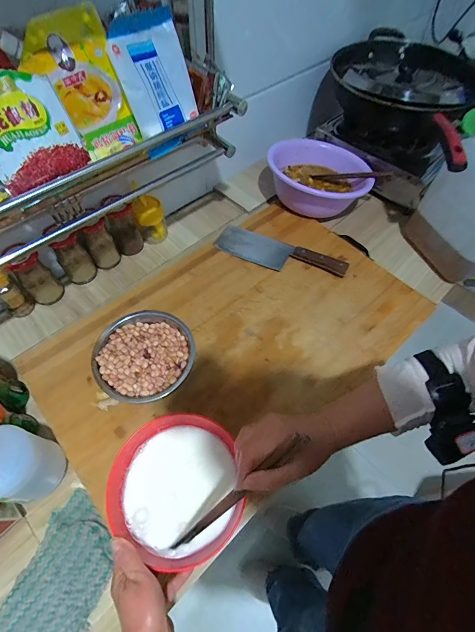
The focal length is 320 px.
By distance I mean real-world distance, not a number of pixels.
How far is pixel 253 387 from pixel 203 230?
41.4 centimetres

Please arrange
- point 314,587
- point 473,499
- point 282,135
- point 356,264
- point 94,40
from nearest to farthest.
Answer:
point 473,499
point 94,40
point 356,264
point 314,587
point 282,135

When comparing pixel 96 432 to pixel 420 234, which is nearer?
pixel 96 432

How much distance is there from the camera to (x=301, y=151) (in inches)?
34.13

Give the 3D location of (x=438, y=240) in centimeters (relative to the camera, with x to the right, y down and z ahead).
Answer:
(42.7, -16.0, 68.0)

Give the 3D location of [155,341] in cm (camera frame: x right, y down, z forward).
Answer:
(-14.4, 4.4, 56.2)

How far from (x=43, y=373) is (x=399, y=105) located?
2.819 ft

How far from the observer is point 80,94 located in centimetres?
43.0

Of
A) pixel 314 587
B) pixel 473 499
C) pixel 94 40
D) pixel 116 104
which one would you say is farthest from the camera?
pixel 314 587

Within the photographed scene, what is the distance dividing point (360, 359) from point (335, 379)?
67 mm

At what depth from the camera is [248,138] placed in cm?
136.0

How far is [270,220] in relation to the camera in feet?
2.482

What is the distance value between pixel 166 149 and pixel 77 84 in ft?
0.471

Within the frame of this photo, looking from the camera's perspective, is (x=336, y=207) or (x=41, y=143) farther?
(x=336, y=207)

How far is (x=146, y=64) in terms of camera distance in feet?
1.506

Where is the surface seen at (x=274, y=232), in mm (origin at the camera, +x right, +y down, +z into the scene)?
(86, -197, 747)

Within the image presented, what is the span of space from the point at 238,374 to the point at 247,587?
2.555 feet

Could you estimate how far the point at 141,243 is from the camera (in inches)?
28.34

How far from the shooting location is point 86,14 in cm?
40.0

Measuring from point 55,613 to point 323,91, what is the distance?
1125 mm

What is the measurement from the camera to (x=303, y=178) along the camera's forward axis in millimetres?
816

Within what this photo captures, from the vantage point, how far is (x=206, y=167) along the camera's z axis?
781 mm

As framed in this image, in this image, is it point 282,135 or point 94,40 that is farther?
point 282,135
